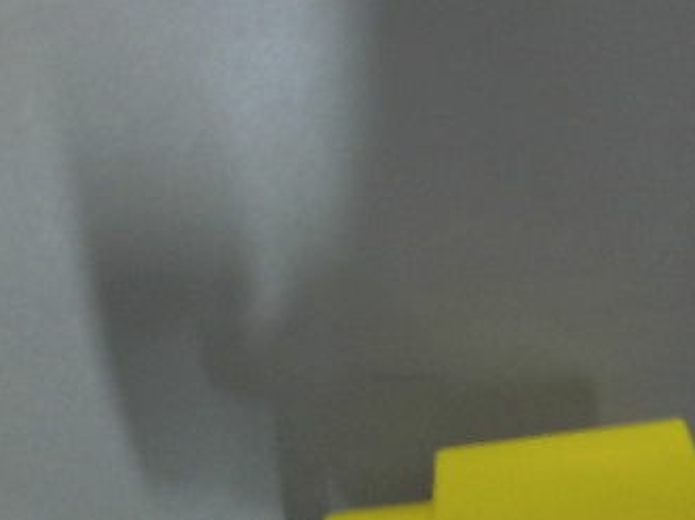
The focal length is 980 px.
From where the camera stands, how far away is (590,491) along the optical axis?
13.3 cm

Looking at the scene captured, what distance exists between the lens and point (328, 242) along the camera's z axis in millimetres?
155

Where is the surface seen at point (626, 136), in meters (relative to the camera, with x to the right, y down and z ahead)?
(0.042, -0.018, 0.143)

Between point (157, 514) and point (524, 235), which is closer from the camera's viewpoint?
point (524, 235)

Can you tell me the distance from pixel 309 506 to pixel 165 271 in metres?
0.047

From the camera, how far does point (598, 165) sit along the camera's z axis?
0.475ft

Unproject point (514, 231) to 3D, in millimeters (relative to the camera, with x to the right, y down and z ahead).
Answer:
(26, -4, 149)

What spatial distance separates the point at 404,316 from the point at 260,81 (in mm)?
43

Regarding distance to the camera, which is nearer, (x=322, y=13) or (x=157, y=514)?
(x=322, y=13)

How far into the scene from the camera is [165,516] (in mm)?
174

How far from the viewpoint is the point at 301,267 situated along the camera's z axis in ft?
0.515

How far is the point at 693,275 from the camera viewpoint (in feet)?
0.487

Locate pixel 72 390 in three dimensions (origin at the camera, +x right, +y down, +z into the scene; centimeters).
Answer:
(-4.5, 2.1, 16.9)

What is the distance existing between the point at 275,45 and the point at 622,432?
77 millimetres

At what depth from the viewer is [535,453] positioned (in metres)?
0.142

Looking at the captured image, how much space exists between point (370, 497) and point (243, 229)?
5.1cm

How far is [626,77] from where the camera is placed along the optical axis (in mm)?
140

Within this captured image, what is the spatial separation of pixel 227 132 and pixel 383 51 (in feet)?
0.090

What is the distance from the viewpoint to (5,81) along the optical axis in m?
0.154

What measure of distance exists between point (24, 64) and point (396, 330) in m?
0.070

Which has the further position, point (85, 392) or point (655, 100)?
point (85, 392)
